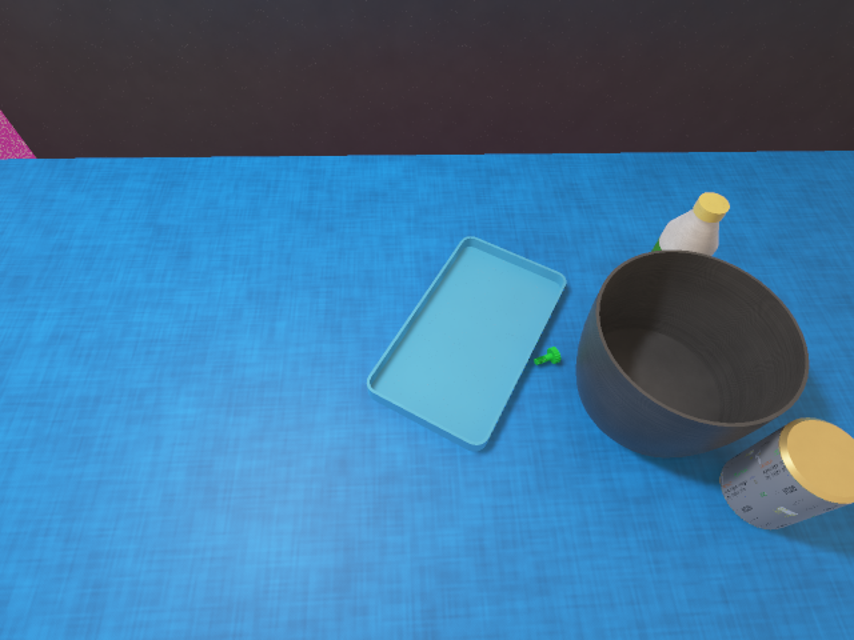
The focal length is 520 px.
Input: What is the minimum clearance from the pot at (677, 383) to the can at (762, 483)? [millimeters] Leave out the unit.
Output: 10
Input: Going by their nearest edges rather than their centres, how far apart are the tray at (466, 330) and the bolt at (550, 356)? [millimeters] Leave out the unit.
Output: 5
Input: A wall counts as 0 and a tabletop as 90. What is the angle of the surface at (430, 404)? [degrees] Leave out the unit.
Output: 90
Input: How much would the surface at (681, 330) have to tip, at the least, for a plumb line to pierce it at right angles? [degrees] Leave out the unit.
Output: 76
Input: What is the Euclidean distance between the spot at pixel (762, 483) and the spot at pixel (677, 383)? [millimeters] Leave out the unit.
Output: 147
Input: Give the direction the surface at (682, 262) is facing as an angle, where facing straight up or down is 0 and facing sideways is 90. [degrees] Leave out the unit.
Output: 90
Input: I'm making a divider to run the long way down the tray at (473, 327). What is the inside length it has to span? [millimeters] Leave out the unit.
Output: 247
